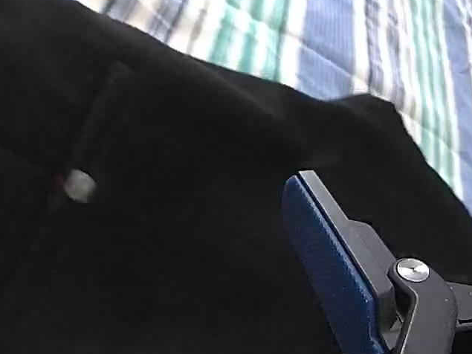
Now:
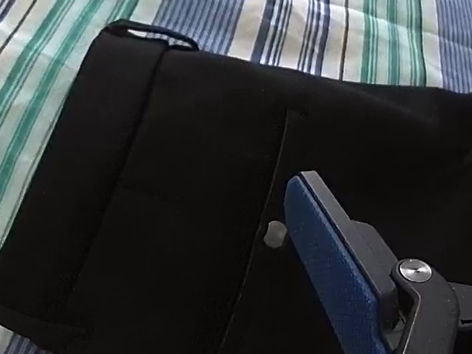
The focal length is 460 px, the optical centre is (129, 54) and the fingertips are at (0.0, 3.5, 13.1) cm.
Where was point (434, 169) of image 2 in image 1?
[271, 164]
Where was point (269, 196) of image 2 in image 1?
[82, 143]
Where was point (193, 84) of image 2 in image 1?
[22, 14]
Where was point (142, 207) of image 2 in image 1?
out of view
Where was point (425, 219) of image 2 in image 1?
[255, 211]
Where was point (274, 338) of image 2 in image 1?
[69, 303]
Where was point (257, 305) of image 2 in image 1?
[52, 261]
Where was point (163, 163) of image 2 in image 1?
out of view
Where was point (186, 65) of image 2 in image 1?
out of view
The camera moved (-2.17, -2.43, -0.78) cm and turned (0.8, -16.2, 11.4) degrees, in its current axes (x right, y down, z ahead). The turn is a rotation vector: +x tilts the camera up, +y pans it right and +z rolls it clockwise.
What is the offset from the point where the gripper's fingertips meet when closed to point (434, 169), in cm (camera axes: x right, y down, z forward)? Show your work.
In image 1: (271, 164)
Lens distortion: too large to triangulate
Depth ≈ 20.6 cm
Right of the camera ≈ 16.8 cm
Down from the camera ≈ 6.3 cm
From the fingertips = (right, down, depth) - fingertips = (16.8, 6.3, 20.6) - (0.0, 3.5, 13.1) = (16.8, 2.8, 7.5) cm
Between the fingers? no
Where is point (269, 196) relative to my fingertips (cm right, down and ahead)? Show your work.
In image 1: (82, 143)
Lens distortion: too large to triangulate
Depth ≈ 18.4 cm
Right of the camera ≈ 6.0 cm
Down from the camera ≈ 6.1 cm
From the fingertips = (right, down, depth) - fingertips = (6.0, 6.1, 18.4) - (0.0, 3.5, 13.1) = (6.0, 2.6, 5.3) cm
Between the fingers? no
